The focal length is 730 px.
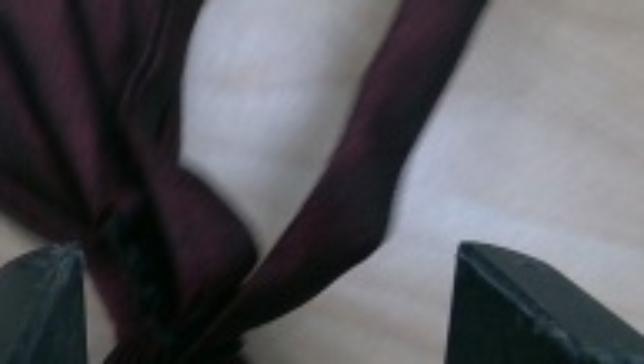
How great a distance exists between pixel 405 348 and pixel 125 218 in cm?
6.4

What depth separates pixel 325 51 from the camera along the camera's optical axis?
0.490ft

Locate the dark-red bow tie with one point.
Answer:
(131, 342)

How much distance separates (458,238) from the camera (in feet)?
0.499

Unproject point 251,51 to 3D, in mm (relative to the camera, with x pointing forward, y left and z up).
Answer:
(147, 14, 26)

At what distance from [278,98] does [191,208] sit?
3.5 cm

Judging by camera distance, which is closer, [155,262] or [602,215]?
[155,262]

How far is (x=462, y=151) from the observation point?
0.503 feet

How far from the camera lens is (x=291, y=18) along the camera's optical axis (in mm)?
149

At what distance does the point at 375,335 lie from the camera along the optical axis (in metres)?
0.148

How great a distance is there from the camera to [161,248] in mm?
122

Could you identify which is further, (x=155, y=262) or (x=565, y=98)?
(x=565, y=98)

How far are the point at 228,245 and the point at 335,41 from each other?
0.167 ft

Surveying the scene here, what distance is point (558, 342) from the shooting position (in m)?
0.078

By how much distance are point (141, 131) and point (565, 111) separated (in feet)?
0.284

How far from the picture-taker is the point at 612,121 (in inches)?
6.27

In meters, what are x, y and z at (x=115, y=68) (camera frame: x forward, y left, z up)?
(0.125, 0.036, 0.020)
